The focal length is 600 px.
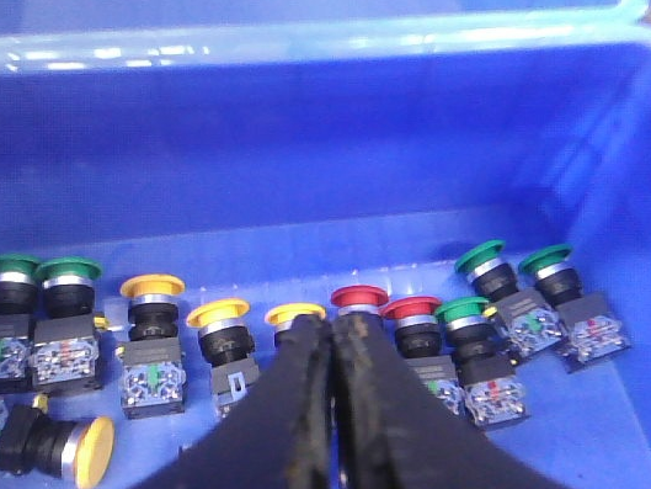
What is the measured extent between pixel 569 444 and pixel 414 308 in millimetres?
126

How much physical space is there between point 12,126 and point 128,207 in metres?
0.088

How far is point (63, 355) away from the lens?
0.342 metres

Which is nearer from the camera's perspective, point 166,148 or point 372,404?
point 372,404

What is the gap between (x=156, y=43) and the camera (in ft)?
0.969

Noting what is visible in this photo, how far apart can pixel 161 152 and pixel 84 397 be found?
0.150m

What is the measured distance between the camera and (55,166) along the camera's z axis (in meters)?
0.336

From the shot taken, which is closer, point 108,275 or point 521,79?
point 521,79

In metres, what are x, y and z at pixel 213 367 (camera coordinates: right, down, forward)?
(-0.063, 0.069, 0.343)

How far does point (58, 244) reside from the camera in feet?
1.298

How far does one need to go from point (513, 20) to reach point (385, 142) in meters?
0.098

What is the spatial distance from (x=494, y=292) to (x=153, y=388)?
21.6cm

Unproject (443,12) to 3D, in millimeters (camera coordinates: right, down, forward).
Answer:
(113, -221, 572)

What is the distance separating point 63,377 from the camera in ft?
1.103

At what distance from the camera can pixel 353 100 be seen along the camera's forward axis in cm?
33.2

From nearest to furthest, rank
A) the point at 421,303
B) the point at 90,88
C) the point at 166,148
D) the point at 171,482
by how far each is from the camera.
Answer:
the point at 171,482, the point at 90,88, the point at 166,148, the point at 421,303

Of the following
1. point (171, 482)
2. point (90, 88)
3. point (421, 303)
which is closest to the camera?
point (171, 482)

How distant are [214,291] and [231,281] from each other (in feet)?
0.043

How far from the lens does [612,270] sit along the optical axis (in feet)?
1.290

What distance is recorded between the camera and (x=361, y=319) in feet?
0.365

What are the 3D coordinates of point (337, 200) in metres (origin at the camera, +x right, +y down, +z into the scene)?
(0.008, -0.030, 0.414)

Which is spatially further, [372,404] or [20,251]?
[20,251]

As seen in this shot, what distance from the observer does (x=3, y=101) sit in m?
0.293
